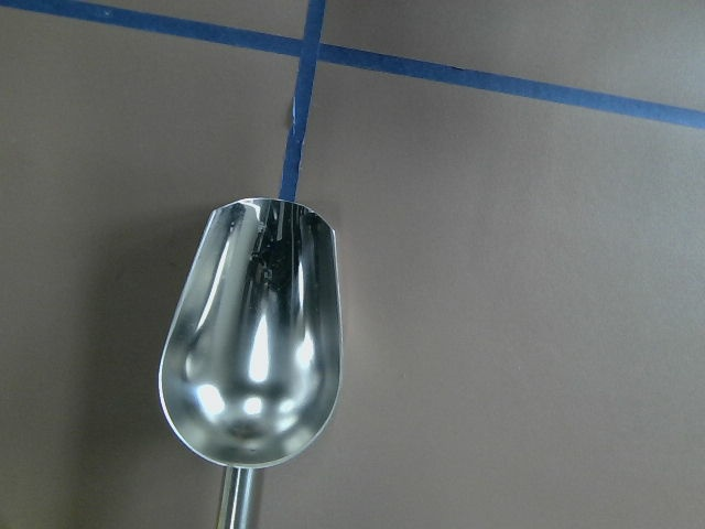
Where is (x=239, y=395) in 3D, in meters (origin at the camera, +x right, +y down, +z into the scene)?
(-0.064, 0.074, 0.285)

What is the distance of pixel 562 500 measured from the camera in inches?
13.29

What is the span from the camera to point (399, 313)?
320mm

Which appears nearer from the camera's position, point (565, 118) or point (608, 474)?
point (565, 118)

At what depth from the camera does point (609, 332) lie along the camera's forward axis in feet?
1.076

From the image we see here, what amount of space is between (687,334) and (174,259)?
33.1 cm

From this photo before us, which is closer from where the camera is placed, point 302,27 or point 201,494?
point 302,27

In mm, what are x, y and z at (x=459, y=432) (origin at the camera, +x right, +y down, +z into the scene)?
(69, 110, 330)

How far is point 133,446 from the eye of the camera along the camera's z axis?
1.052 ft

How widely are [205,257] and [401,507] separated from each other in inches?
8.06

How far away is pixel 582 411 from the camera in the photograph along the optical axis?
332 mm

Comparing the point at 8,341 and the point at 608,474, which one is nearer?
the point at 8,341

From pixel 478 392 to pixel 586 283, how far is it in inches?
3.85

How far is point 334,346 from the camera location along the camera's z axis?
293 millimetres

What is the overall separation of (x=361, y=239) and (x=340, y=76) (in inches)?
3.87

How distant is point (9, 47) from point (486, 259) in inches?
12.20

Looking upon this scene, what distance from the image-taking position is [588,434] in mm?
334

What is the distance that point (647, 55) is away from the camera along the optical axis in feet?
1.021

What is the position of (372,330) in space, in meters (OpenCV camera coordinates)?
(0.012, 0.042, 0.321)

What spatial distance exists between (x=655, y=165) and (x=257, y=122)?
9.78 inches

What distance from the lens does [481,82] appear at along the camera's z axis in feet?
1.011
